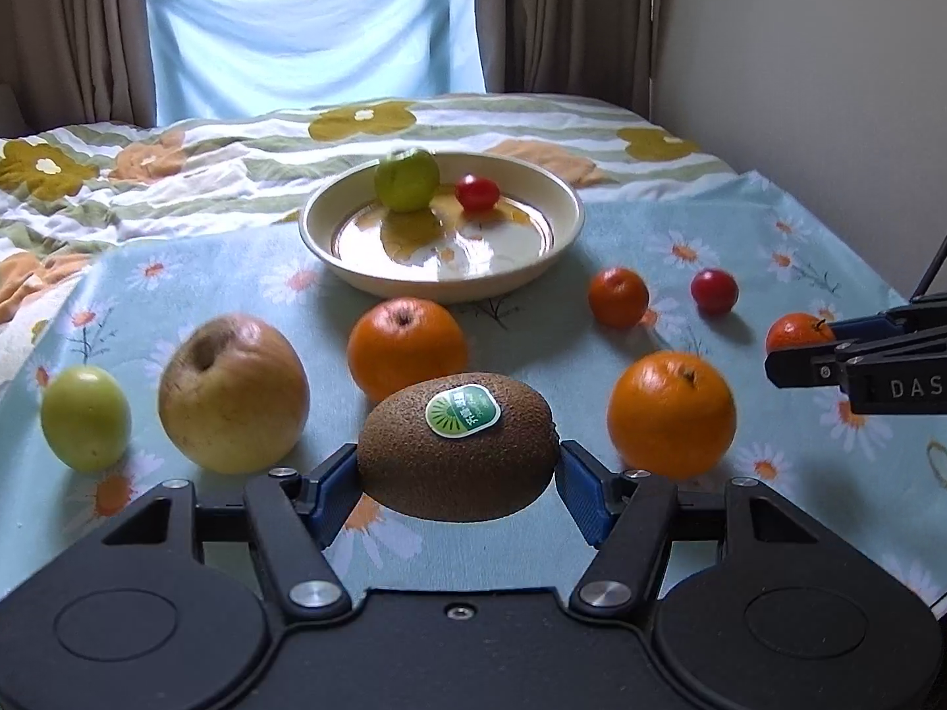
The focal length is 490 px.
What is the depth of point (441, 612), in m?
0.060
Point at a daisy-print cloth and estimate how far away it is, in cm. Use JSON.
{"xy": [699, 228], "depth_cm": 38.4}
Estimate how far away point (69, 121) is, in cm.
110.0
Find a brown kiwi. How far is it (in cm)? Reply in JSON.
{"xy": [459, 445], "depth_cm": 12.8}
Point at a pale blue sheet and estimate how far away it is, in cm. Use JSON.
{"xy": [311, 29], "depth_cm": 129.7}
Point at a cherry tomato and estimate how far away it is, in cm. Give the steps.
Location: (477, 192)
Edges: (455, 192), (499, 192)
Apparent size = 499 - 455 = 44 px
Physical size: about 3.5 cm
Depth = focal length * physical size / apparent size = 490 * 3.5 / 44 = 39.0 cm
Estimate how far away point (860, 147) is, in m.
0.647
